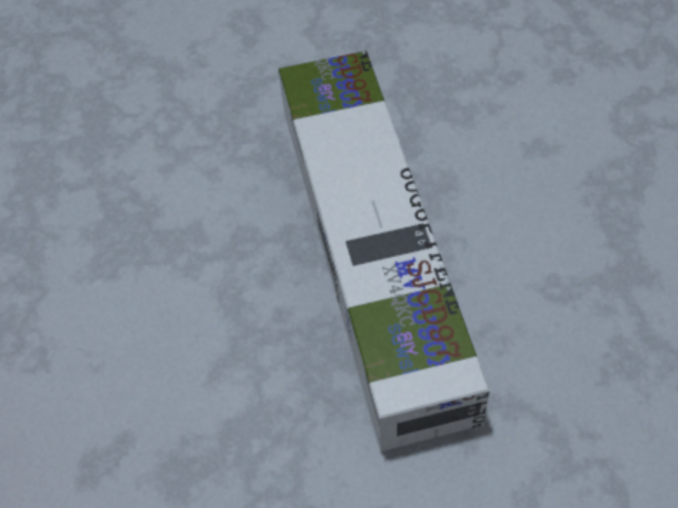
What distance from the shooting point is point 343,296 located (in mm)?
409

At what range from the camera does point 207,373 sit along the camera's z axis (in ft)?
1.411

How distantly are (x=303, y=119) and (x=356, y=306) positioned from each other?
10.9cm

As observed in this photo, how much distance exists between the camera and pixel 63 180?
0.496 metres

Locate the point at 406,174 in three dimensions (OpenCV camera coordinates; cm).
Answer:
(3.1, -3.7, 44.1)

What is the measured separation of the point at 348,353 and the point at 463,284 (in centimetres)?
6.5

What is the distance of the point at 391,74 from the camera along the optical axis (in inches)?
20.74

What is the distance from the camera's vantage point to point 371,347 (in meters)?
0.392

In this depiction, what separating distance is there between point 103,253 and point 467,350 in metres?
0.192

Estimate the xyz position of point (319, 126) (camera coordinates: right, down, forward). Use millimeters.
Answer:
(-10, -62, 460)

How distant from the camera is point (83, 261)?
0.467 m

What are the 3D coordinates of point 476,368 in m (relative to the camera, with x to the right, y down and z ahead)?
(0.056, 0.047, 0.384)

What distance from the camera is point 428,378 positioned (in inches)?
15.05

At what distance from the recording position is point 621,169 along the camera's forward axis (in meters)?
0.483

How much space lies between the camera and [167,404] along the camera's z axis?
42.2 cm
